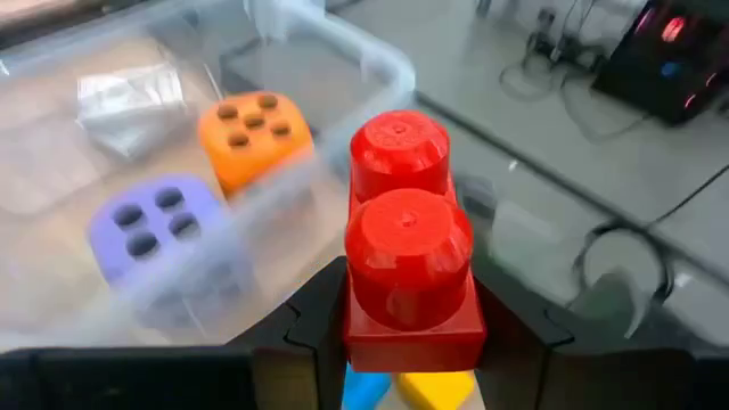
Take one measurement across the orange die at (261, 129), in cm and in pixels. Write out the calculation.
True size: about 8.1 cm
Edge pixels: (210, 159), (298, 109)
Size in the image = sqrt((298 - 210)^2 + (159 - 109)^2) = 101 px
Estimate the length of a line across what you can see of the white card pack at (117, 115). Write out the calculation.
True size: about 10.3 cm
Edge pixels: (80, 123), (187, 103)
Size in the image = sqrt((187 - 80)^2 + (123 - 103)^2) = 109 px
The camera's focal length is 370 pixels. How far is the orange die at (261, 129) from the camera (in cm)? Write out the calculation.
Depth = focal length * true size / size in the image = 370 * 8.1 / 101 = 29.7 cm
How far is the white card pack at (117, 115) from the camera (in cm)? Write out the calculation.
Depth = focal length * true size / size in the image = 370 * 10.3 / 109 = 35.0 cm
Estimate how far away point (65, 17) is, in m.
0.488
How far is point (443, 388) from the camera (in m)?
0.239
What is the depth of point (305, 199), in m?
0.343
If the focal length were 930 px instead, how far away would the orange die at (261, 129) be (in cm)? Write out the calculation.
Depth = focal length * true size / size in the image = 930 * 8.1 / 101 = 74.6 cm
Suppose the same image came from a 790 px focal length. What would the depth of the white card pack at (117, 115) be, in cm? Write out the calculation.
Depth = focal length * true size / size in the image = 790 * 10.3 / 109 = 74.7 cm
